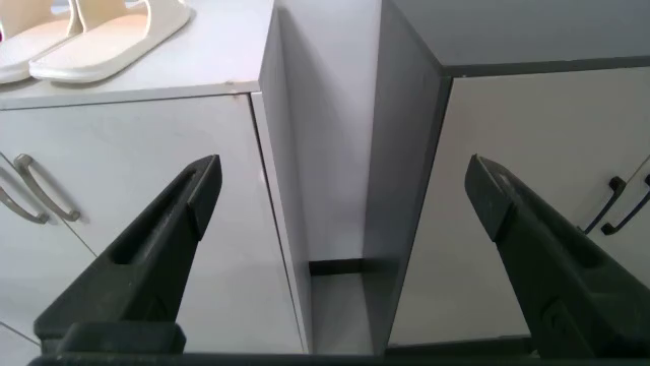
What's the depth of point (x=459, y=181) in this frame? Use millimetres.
I'd say 401 millimetres.
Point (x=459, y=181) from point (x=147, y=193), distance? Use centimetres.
approx 37.8 centimetres
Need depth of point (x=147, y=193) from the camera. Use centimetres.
The camera is 40.4 centimetres from point (x=147, y=193).
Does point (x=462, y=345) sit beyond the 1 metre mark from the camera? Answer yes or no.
no
